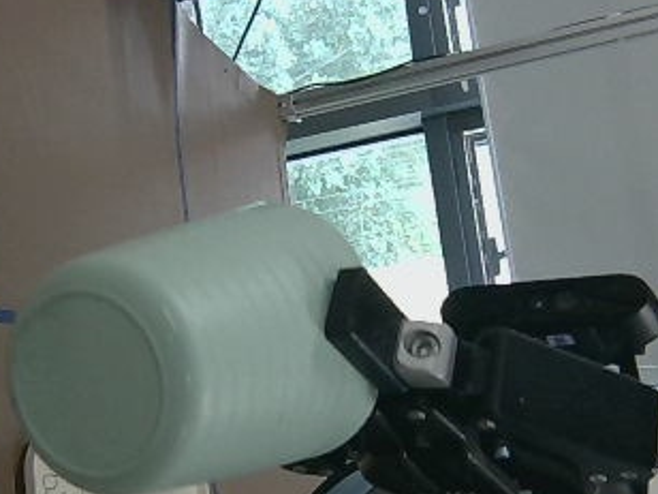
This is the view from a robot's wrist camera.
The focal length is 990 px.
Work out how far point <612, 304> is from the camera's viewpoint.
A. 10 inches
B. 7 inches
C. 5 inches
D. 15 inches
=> D.
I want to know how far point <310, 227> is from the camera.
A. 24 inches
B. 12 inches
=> B.
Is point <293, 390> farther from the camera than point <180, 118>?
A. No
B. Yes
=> A.
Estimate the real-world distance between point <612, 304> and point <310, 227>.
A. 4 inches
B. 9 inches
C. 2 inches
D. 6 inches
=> D.
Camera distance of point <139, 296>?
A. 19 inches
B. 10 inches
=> B.
